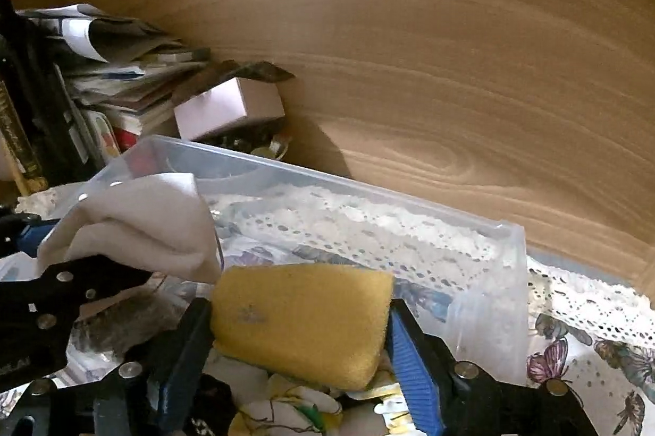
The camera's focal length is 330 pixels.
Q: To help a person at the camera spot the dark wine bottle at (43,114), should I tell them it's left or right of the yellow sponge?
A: left
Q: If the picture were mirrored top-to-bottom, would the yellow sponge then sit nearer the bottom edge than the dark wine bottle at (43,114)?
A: no
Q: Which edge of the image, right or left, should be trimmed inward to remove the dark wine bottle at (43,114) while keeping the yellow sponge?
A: left
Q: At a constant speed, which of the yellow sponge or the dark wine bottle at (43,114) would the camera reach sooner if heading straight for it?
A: the yellow sponge
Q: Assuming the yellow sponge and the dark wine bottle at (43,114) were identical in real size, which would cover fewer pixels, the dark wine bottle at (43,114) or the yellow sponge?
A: the dark wine bottle
